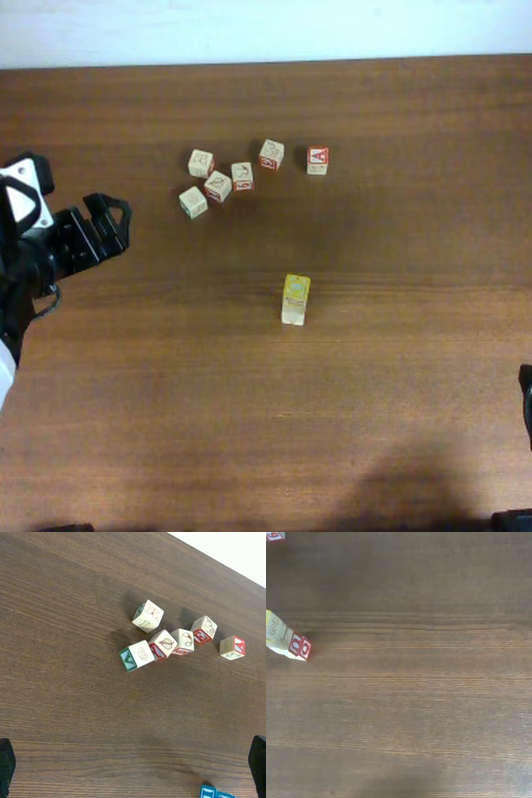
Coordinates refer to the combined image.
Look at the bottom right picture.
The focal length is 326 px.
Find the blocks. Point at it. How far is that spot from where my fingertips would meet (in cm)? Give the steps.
Where the fingertips would meet: at (406, 794), depth ≈ 9.5 cm
Blocks: at (275, 635), depth ≈ 41.3 cm
Ahead = object depth - fingertip depth = 41.3 - 9.5 = 31.8 cm
Right of the fingertips ≈ -16.7 cm
Down from the fingertips ≈ -8.5 cm
Total distance = sqrt(ahead^2 + right^2 + down^2) = sqrt(31.8^2 + (-16.7)^2 + (-8.5)^2) = 36.9 cm
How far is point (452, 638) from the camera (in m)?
0.478
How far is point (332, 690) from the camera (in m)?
0.480
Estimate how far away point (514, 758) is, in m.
0.423
